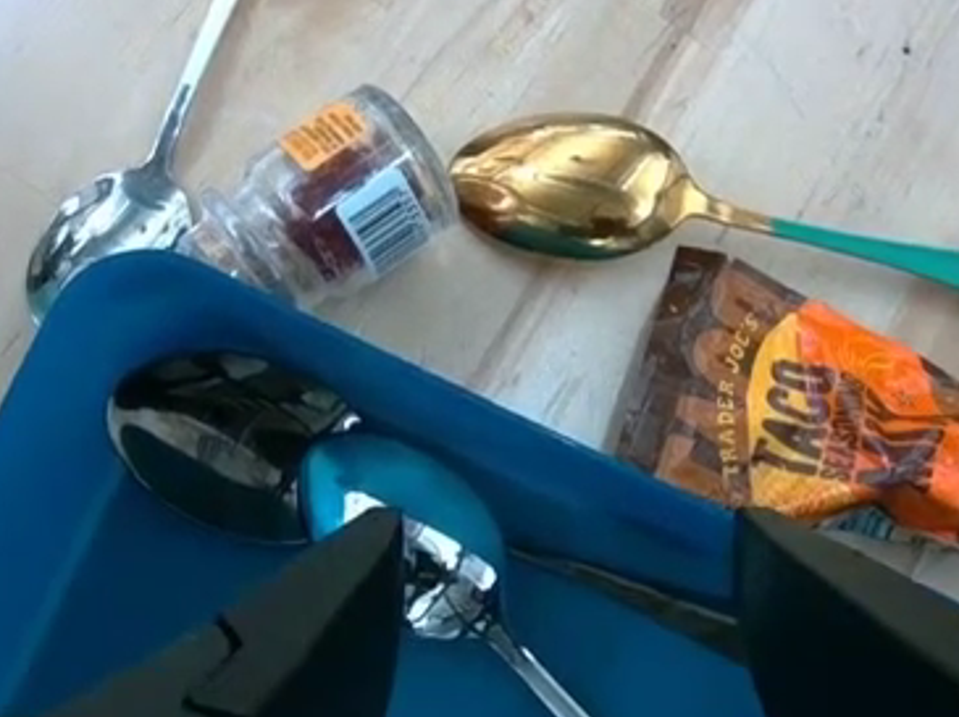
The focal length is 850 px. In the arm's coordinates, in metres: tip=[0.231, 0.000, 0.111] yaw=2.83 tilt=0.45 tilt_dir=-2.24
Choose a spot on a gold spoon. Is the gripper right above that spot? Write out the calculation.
Gold spoon: pixel (576, 187)
Where the gripper would land: (478, 502)
Gap right in the image ~ 0.029 m
Gap up in the image ~ 0.083 m
Image right, in the arm's axes = (cos(yaw), sin(yaw)) = (cos(2.83), sin(2.83)) = (-0.952, 0.307)
Image up, in the arm's axes = (-sin(yaw), cos(yaw)) = (-0.307, -0.952)
Move = gap right * image right + gap up * image up = 0.029 * (-0.952, 0.307) + 0.083 * (-0.307, -0.952) = (-0.053, -0.070) m
Goal = tip + move = (0.231, 0.000) + (-0.053, -0.070) = (0.178, -0.070) m
Length of the move = sqrt((-0.053)**2 + (-0.070)**2) = 0.088 m
Lined up (within 0.02 m)? 0.088 >= 0.02, so no
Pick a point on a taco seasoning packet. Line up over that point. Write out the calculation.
Taco seasoning packet: pixel (792, 413)
Where the gripper would land: (478, 502)
Gap right in the image ~ 0.088 m
Gap up in the image ~ 0.022 m
Image right, in the arm's axes = (cos(yaw), sin(yaw)) = (cos(2.83), sin(2.83)) = (-0.952, 0.307)
Image up, in the arm's axes = (-sin(yaw), cos(yaw)) = (-0.307, -0.952)
Move = gap right * image right + gap up * image up = 0.088 * (-0.952, 0.307) + 0.022 * (-0.307, -0.952) = (-0.091, 0.006) m
Goal = tip + move = (0.231, 0.000) + (-0.091, 0.006) = (0.140, 0.006) m
Length of the move = sqrt((-0.091)**2 + 0.006**2) = 0.091 m
Lined up before moving (within 0.02 m)? 0.091 >= 0.02, so no
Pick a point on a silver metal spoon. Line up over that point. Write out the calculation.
Silver metal spoon: pixel (132, 211)
Where the gripper would land: (478, 502)
Gap right in the image ~ -0.083 m
Gap up in the image ~ 0.071 m
Image right, in the arm's axes = (cos(yaw), sin(yaw)) = (cos(2.83), sin(2.83)) = (-0.952, 0.307)
Image up, in the arm's axes = (-sin(yaw), cos(yaw)) = (-0.307, -0.952)
Move = gap right * image right + gap up * image up = -0.083 * (-0.952, 0.307) + 0.071 * (-0.307, -0.952) = (0.057, -0.093) m
Goal = tip + move = (0.231, 0.000) + (0.057, -0.093) = (0.288, -0.093) m
Length of the move = sqrt(0.057**2 + (-0.093)**2) = 0.109 m
Lined up before moving (within 0.02 m)? 0.109 >= 0.02, so no
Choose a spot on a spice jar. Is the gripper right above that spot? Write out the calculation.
Spice jar: pixel (342, 200)
Where the gripper would land: (478, 502)
Gap right in the image ~ -0.032 m
Gap up in the image ~ 0.070 m
Image right, in the arm's axes = (cos(yaw), sin(yaw)) = (cos(2.83), sin(2.83)) = (-0.952, 0.307)
Image up, in the arm's axes = (-sin(yaw), cos(yaw)) = (-0.307, -0.952)
Move = gap right * image right + gap up * image up = -0.032 * (-0.952, 0.307) + 0.070 * (-0.307, -0.952) = (0.009, -0.076) m
Goal = tip + move = (0.231, 0.000) + (0.009, -0.076) = (0.240, -0.076) m
Length of the move = sqrt(0.009**2 + (-0.076)**2) = 0.077 m
Lined up (within 0.02 m)? 0.077 >= 0.02, so no
